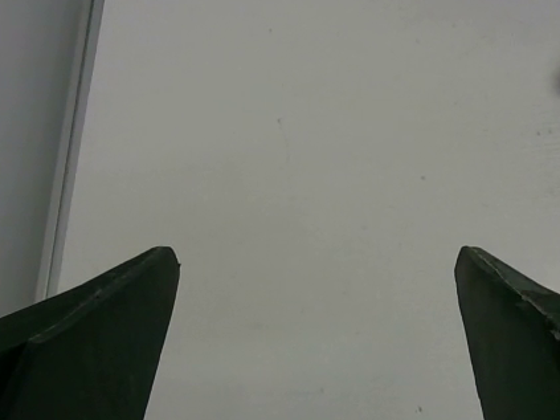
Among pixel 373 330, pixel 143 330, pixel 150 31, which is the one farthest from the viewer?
pixel 150 31

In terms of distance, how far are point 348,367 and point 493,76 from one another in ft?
0.775

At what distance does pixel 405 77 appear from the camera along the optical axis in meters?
0.394

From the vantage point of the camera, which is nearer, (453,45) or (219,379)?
(219,379)

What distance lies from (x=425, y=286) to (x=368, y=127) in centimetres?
12.9

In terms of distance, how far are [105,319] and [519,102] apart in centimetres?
34.0

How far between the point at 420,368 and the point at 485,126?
0.578 feet

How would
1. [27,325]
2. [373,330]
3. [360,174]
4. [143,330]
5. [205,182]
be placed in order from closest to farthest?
[27,325] → [143,330] → [373,330] → [360,174] → [205,182]

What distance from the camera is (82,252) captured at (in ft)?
1.380

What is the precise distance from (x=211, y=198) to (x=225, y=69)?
0.392 ft

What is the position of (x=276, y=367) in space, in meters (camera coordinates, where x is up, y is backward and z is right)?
(-0.103, -0.341, -0.002)

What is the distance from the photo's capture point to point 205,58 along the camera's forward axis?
0.459m

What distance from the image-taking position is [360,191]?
370 millimetres

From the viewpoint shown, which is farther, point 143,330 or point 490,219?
point 490,219

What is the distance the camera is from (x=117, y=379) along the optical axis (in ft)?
0.378

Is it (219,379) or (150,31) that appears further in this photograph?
(150,31)

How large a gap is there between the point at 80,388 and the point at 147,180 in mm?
340

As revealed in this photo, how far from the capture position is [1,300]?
498 mm

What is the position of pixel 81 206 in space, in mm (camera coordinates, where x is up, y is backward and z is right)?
(3, -439, -161)

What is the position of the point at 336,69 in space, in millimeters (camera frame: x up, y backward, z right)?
(114, -415, 46)

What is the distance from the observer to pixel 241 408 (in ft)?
1.108

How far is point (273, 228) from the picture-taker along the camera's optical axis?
37.9 cm

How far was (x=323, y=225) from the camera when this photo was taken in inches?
14.50
